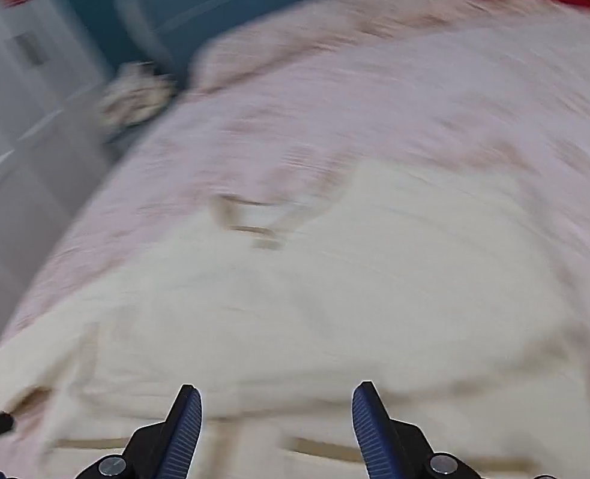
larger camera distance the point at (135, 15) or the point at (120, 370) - the point at (135, 15)
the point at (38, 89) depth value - 1.373 m
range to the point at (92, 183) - 1.640 m
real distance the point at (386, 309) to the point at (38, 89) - 1.865 m
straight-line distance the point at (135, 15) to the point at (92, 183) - 0.878 m
